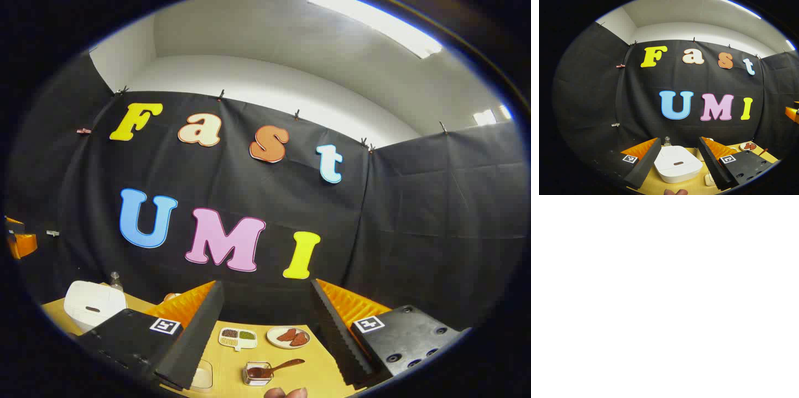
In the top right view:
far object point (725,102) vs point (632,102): point (632,102)
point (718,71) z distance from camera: 747 mm
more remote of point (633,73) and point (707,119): point (633,73)
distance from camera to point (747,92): 662 mm
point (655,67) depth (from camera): 869 mm
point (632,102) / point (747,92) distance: 1290 mm
